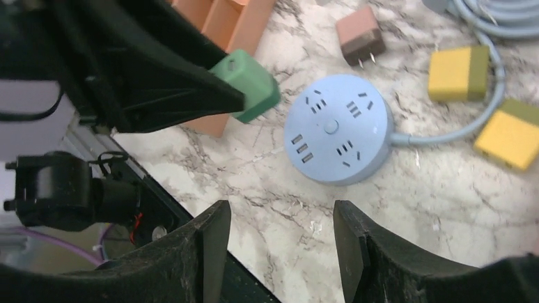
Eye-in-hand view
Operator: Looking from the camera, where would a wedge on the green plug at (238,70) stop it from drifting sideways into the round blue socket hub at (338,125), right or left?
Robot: right
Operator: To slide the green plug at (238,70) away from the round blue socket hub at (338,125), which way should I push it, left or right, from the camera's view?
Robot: left
